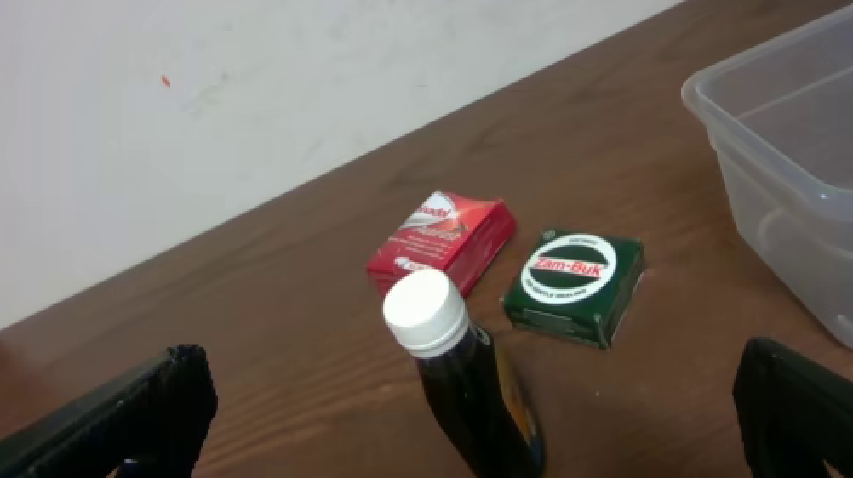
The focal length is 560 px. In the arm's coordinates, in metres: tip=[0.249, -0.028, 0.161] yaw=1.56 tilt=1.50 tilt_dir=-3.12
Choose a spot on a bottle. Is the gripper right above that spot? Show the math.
Bottle: at (477, 397)
Spot straight below the gripper: below the image
Gap right in the image ≈ -0.034 m
Gap up in the image ≈ 0.080 m
Image right, in the arm's axes = (cos(yaw), sin(yaw)) = (cos(1.56), sin(1.56)) = (0.011, 1.000)
Image up, in the arm's axes = (-sin(yaw), cos(yaw)) = (-1.000, 0.011)
Move = gap right · image right + gap up · image up = -0.034 · (0.011, 1.000) + 0.080 · (-1.000, 0.011) = (-0.080, -0.033) m
Goal = tip + move = (0.249, -0.028) + (-0.080, -0.033) = (0.169, -0.061) m
Distance to move = √((-0.080)² + (-0.033)²) = 0.087 m
Lined up (within 0.02 m)? 0.087 ≥ 0.02, so no
